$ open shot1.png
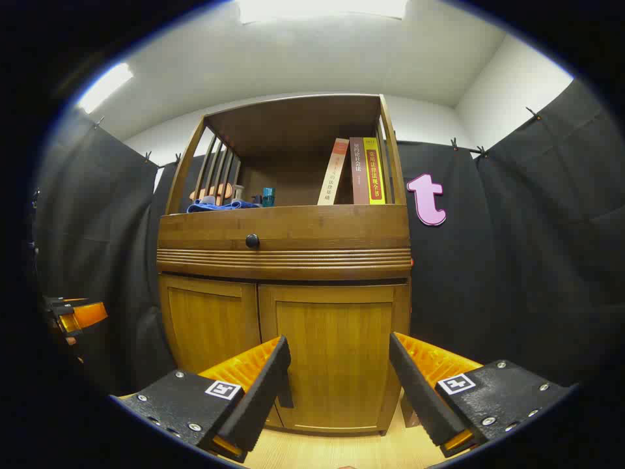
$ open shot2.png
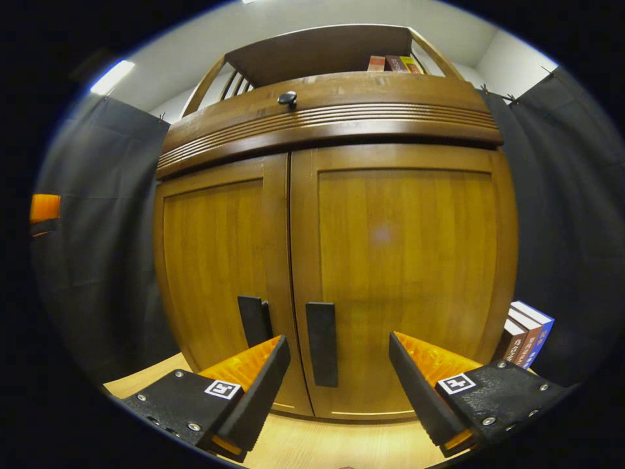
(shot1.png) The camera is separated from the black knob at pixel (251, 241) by 353 mm.
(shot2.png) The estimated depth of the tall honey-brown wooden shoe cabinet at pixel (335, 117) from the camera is 209 mm.
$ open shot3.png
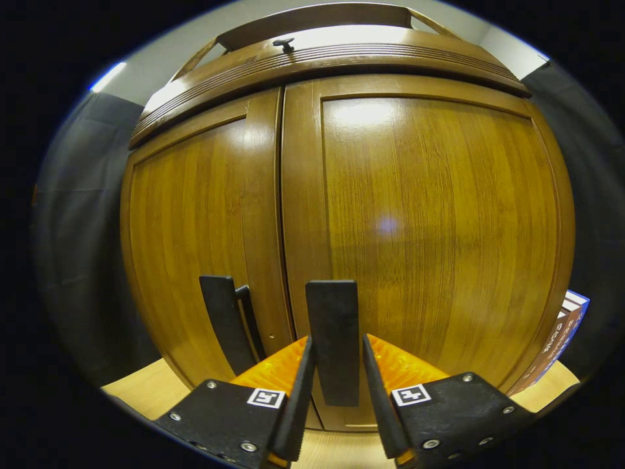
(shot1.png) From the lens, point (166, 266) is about 383 mm away.
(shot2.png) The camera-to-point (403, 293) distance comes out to 198 mm.
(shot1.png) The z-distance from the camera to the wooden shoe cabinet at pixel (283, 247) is 362 mm.
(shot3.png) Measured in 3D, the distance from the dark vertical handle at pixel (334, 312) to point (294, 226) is 73 mm.
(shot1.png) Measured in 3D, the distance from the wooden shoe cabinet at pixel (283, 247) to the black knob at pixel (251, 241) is 57 mm.
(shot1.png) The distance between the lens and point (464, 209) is 792 mm.
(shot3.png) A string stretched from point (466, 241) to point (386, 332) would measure 103 mm.
